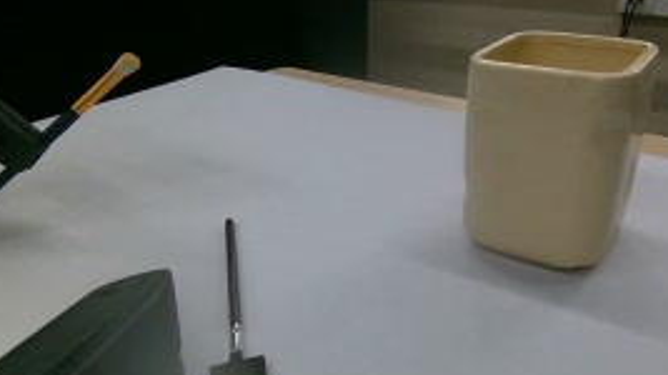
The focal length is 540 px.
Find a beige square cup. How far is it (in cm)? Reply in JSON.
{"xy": [556, 83], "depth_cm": 24.5}
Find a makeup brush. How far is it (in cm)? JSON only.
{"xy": [51, 133], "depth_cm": 32.3}
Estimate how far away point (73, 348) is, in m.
0.067
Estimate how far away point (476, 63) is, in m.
0.266
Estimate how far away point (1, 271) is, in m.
0.324
